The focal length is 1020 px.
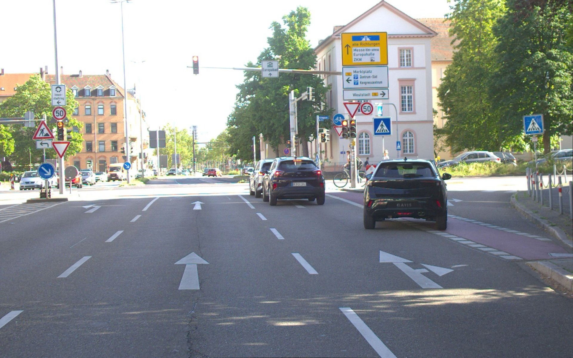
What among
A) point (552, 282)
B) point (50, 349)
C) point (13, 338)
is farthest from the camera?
point (552, 282)

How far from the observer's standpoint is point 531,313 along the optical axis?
1031 cm

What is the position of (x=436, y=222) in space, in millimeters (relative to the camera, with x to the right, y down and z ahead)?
(3188, 983, 21471)

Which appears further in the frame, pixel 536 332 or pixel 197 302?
pixel 197 302

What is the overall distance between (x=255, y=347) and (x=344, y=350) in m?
0.73

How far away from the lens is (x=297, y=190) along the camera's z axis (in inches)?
1251

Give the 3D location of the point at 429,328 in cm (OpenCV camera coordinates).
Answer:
(133, 140, 936)

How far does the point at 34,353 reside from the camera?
26.8 ft

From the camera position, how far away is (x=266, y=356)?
317 inches

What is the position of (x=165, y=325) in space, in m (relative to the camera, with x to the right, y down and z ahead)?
(-1.11, 1.39, 9.53)

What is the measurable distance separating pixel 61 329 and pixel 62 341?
0.63 meters

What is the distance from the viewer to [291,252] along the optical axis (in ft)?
56.0

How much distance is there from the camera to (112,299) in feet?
37.1

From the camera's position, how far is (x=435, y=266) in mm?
14723

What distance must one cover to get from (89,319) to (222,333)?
1507mm

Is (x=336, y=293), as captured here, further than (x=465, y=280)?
No

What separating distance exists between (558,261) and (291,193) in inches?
655

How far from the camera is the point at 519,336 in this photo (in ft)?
29.5

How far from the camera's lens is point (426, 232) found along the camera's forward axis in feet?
69.8

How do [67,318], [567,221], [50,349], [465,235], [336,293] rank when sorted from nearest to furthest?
[50,349] → [67,318] → [336,293] → [465,235] → [567,221]

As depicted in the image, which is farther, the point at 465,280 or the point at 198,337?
the point at 465,280

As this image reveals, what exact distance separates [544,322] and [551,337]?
2.77ft

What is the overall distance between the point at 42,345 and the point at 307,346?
2.21m
